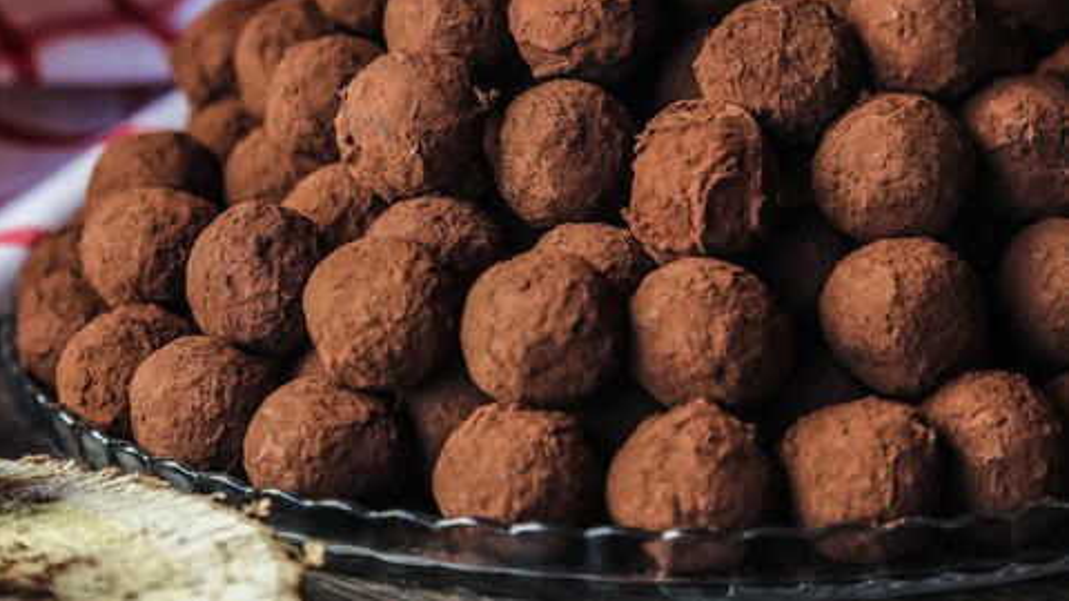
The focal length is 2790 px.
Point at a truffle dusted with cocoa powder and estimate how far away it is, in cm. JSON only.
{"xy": [903, 314], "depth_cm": 42.8}
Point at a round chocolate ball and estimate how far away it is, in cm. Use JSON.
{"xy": [894, 168], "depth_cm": 43.5}
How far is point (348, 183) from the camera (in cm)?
47.3
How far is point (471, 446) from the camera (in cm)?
42.6
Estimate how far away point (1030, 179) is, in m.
0.451
